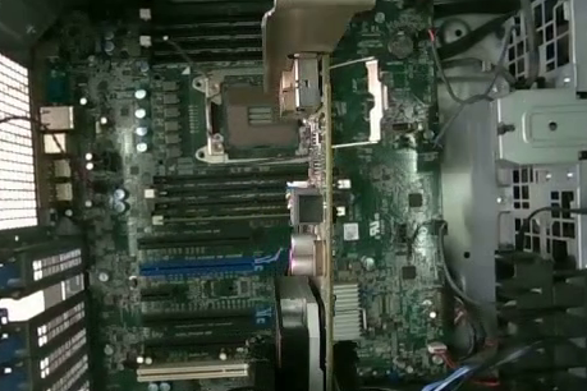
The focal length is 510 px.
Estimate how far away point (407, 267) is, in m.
0.403
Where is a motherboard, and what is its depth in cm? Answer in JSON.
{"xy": [179, 169], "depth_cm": 39.6}
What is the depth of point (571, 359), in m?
0.332
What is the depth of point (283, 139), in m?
0.397
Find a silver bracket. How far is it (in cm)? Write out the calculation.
Location: (546, 127)
Edge pixels: (558, 90), (562, 162)
Span in the image = √((562 − 558)² + (162 − 90)²) = 72 px
Physical span ≈ 4.7 cm
Distance from the camera = focal length × physical span ÷ span in the image = 510 × 4.7 ÷ 72 = 33.3 cm
